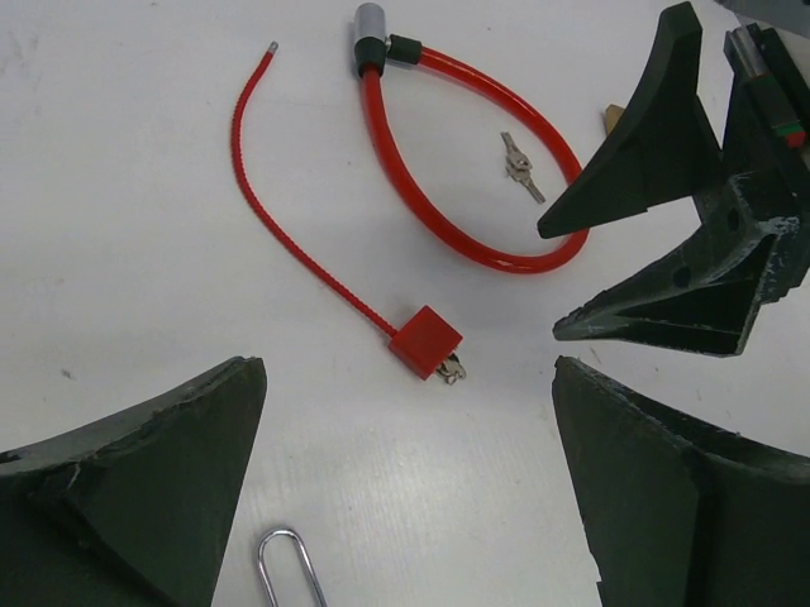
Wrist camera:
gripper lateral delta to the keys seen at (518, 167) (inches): right by 3
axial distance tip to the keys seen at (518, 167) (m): 0.26
